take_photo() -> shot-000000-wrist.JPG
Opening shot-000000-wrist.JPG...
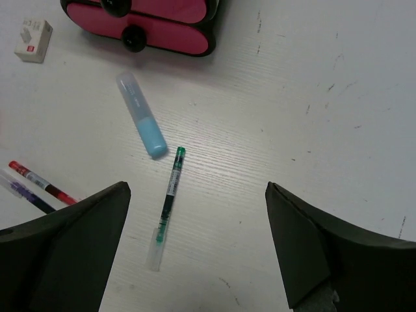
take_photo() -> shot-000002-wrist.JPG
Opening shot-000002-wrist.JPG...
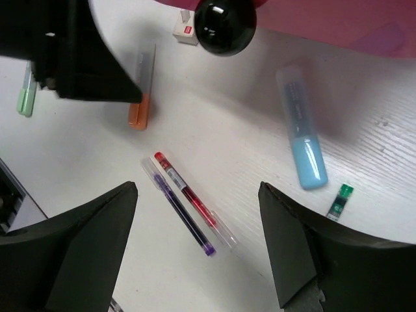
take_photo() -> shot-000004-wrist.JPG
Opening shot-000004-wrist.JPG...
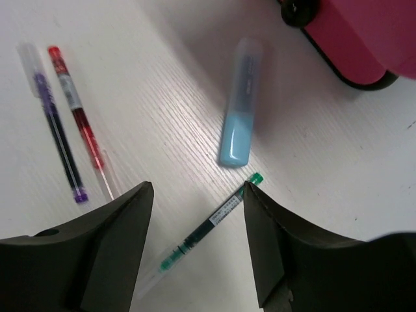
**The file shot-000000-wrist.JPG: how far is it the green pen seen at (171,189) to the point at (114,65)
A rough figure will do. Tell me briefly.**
Approximately 187 mm.

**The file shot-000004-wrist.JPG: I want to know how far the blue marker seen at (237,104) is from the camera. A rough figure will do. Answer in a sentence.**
It's 218 mm away.

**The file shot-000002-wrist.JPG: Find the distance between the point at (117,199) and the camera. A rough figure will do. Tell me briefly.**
Approximately 118 mm.

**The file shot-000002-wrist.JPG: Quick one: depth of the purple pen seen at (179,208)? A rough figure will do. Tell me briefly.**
Looks like 292 mm.

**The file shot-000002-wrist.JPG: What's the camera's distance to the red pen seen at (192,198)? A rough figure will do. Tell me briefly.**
Looks like 284 mm.

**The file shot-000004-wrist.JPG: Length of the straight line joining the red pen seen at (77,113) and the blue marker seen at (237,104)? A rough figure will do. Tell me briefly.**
approx 135 mm

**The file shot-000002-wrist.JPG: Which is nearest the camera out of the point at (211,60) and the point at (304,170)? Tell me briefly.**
The point at (304,170).

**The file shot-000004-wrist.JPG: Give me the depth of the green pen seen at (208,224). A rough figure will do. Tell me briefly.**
Depth: 213 mm.

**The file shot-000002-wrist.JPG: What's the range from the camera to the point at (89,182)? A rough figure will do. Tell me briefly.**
Approximately 370 mm.

